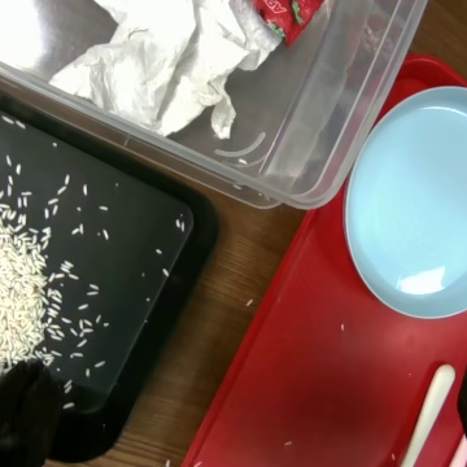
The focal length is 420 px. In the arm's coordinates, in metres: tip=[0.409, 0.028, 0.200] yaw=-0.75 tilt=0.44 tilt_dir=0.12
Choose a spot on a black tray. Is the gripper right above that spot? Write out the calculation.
Black tray: pixel (158, 221)
Going straight down, the gripper lands at: (170, 246)
Error right in the picture ≈ -0.007 m
Error up in the picture ≈ 0.019 m
Picture right, in the arm's axes = (cos(yaw), sin(yaw)) = (cos(-0.75), sin(-0.75)) = (0.732, -0.682)
Picture up, in the arm's axes = (-sin(yaw), cos(yaw)) = (0.682, 0.732)
Move = error right × picture right + error up × picture up = -0.007 × (0.732, -0.682) + 0.019 × (0.682, 0.732) = (0.008, 0.019) m
Target = tip + move = (0.409, 0.028) + (0.008, 0.019) = (0.417, 0.047) m
Length of the move = √(0.008² + 0.019²) = 0.021 m
Lined up (within 0.02 m)? 0.021 ≥ 0.02, so no
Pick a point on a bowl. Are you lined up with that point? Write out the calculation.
Bowl: pixel (441, 190)
Going straight down, the gripper lands at: (170, 246)
Error right in the picture ≈ 0.225 m
Error up in the picture ≈ 0.040 m
Picture right, in the arm's axes = (cos(yaw), sin(yaw)) = (cos(-0.75), sin(-0.75)) = (0.732, -0.682)
Picture up, in the arm's axes = (-sin(yaw), cos(yaw)) = (0.682, 0.732)
Move = error right × picture right + error up × picture up = 0.225 × (0.732, -0.682) + 0.040 × (0.682, 0.732) = (0.192, -0.124) m
Target = tip + move = (0.409, 0.028) + (0.192, -0.124) = (0.601, -0.096) m
Length of the move = √(0.192² + (-0.124)²) = 0.229 m
Lined up (within 0.02 m)? 0.229 ≥ 0.02, so no
